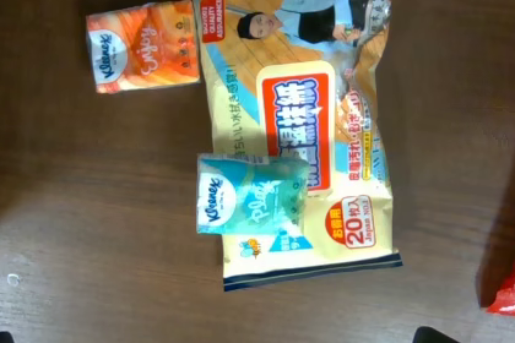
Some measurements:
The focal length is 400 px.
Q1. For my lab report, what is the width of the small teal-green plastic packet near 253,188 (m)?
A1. Around 0.072 metres across.

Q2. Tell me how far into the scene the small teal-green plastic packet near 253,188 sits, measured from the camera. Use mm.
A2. 260 millimetres or so.

